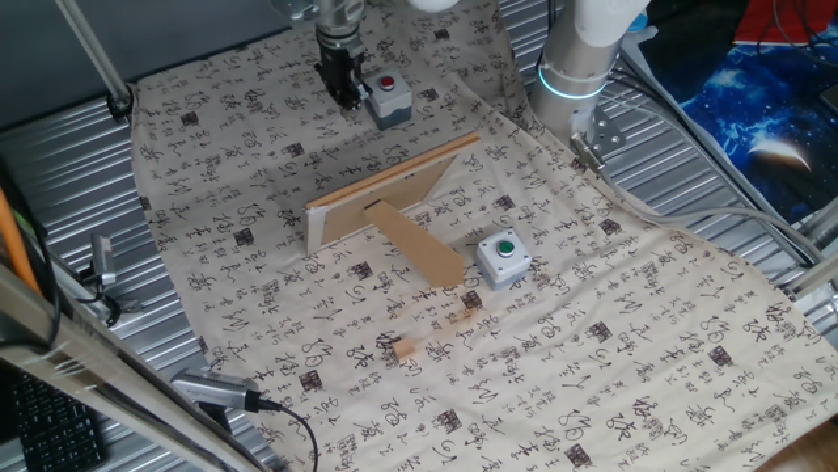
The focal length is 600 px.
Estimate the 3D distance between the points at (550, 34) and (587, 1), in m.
0.142
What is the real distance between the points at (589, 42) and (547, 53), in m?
0.096
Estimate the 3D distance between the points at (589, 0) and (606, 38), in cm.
9.5
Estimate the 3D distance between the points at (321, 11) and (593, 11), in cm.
40.8
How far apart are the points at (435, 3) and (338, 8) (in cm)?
16.8
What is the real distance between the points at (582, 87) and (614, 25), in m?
0.139
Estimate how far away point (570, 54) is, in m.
1.004
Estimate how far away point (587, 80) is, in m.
1.045
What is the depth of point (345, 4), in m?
0.892
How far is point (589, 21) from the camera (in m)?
0.926
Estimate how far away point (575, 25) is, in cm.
95.2
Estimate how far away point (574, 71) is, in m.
1.029
